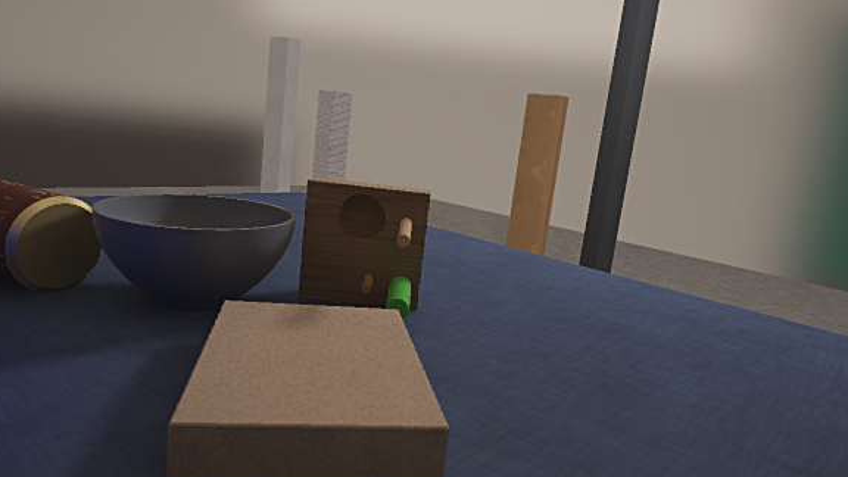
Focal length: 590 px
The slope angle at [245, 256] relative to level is 71°.
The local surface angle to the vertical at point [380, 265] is 0°.
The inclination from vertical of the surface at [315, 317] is 90°.
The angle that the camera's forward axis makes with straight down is 79°.
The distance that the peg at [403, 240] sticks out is 0.064 m.
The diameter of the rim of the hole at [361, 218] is 0.035 m.
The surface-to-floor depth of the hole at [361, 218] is 0.013 m.
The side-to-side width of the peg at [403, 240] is 0.008 m.
